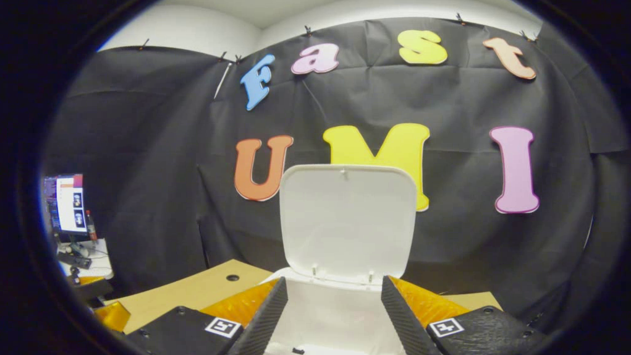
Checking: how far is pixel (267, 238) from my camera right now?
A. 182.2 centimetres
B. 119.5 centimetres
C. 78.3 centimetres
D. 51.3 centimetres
C

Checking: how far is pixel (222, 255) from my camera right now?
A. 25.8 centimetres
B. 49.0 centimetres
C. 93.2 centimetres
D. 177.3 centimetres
C

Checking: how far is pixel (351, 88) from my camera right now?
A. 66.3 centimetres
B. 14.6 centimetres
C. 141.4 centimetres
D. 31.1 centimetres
A

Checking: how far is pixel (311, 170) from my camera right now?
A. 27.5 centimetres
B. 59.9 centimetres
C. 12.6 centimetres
A

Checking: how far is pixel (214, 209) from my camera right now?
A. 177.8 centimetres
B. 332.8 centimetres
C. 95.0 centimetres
C

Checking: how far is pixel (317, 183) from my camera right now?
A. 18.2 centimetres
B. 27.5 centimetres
B

